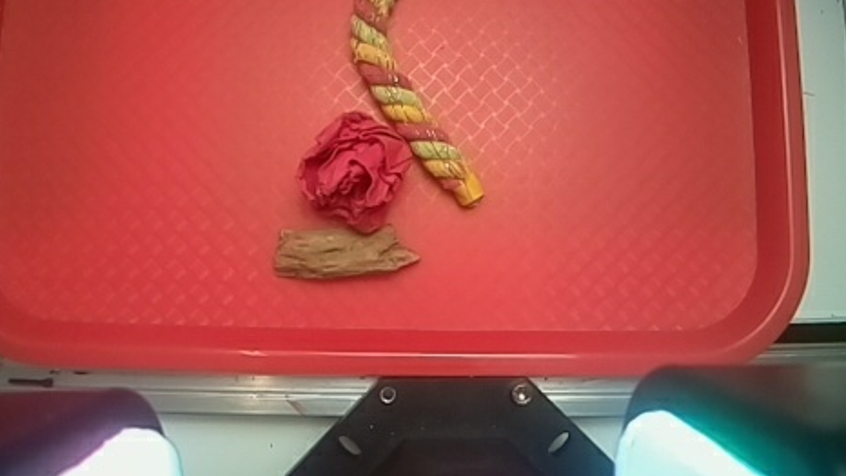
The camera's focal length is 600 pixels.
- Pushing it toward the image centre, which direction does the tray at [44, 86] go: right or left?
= right
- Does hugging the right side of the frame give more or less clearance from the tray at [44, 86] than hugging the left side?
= more
